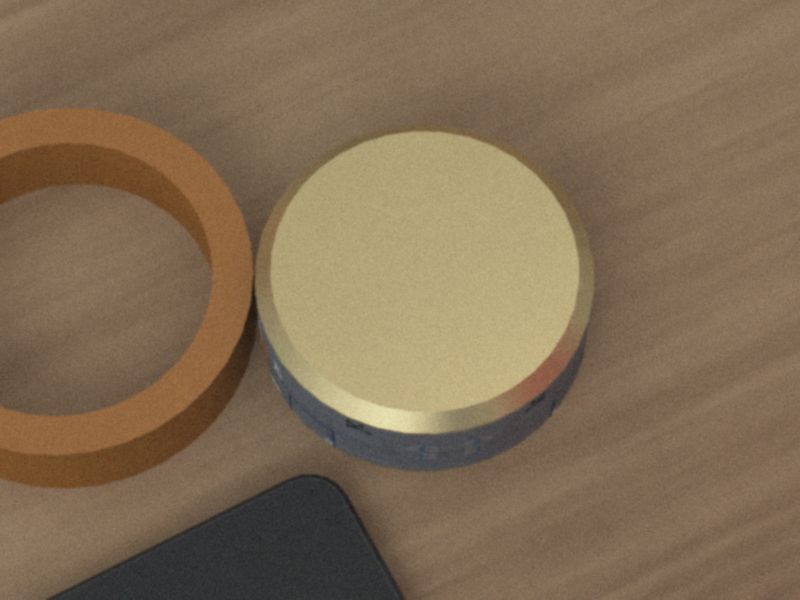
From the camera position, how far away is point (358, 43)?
75.4cm

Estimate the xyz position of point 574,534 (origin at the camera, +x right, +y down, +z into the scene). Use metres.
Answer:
(0.044, 0.059, 0.697)

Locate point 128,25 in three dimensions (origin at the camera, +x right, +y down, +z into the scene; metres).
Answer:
(-0.074, -0.075, 0.756)

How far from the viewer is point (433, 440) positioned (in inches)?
26.71

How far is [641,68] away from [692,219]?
0.047 m

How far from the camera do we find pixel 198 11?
0.758 metres

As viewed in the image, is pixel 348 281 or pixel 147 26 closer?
pixel 348 281

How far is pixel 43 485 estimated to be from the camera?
700mm

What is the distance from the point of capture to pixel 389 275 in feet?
2.254

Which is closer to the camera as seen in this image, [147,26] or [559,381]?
[559,381]

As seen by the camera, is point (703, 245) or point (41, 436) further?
point (703, 245)

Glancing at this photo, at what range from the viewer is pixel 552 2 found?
0.759 m

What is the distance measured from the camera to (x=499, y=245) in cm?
69.0

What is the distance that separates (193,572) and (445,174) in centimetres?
11.8

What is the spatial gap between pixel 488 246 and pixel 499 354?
29 mm

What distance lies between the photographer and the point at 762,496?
2.299ft

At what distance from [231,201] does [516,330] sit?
0.083 meters
